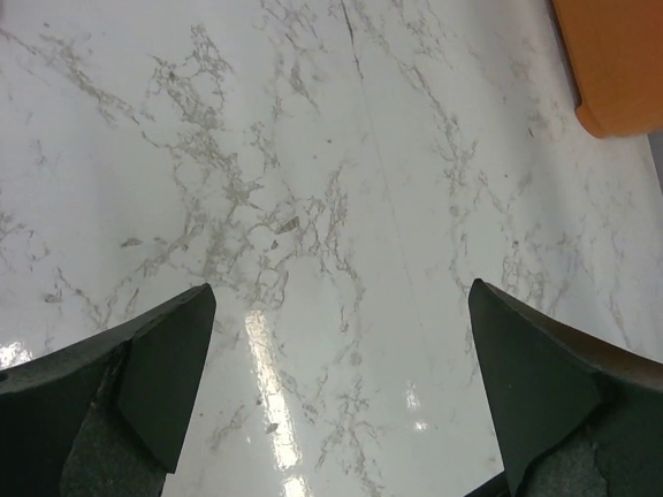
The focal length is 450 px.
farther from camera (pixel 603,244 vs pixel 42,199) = pixel 603,244
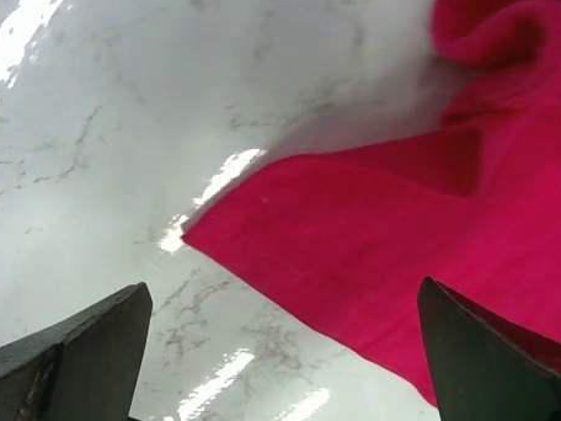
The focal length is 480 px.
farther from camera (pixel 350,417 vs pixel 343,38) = pixel 350,417
